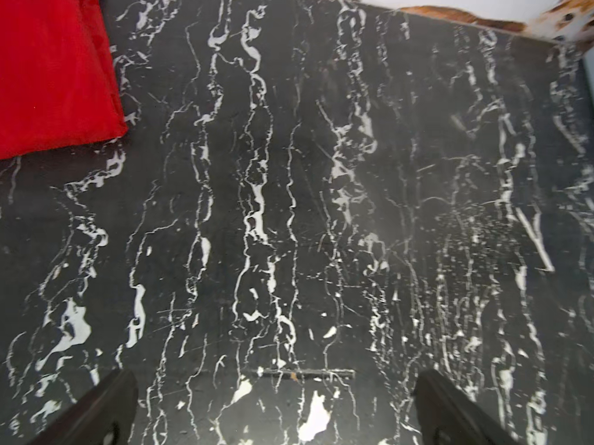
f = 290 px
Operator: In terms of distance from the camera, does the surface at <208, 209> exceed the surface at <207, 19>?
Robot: no
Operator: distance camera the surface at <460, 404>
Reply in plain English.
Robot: 80 mm.
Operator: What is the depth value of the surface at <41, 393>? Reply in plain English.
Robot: 236 mm or so.
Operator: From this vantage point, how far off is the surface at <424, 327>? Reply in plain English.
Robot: The surface at <424, 327> sits about 326 mm away.
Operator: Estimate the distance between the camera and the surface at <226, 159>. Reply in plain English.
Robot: 318 mm, roughly.
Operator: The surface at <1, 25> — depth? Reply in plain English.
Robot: Roughly 237 mm.
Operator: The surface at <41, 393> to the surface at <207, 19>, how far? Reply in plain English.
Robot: Roughly 402 mm in a straight line.
